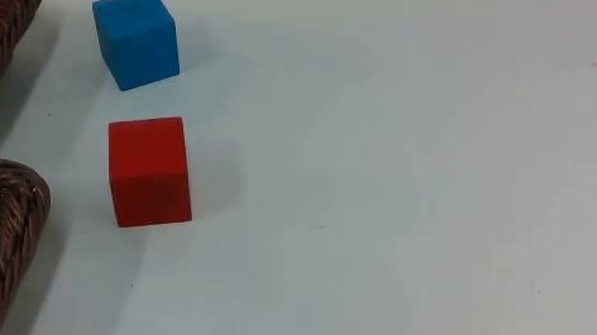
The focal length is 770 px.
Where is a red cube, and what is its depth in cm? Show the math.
Pixel: (148, 171)
Edge pixels: (143, 120), (153, 224)
Span in the image = √((153 - 143)² + (224 - 120)²) = 104 px
Physical span ≈ 6.6 cm
Distance from the camera = focal length · physical span / span in the image = 770 · 6.6 / 104 = 48.9 cm
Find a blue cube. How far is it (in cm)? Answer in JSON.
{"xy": [135, 38], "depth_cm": 55.1}
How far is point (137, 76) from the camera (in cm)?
57.8
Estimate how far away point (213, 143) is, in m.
0.543
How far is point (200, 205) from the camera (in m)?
0.506
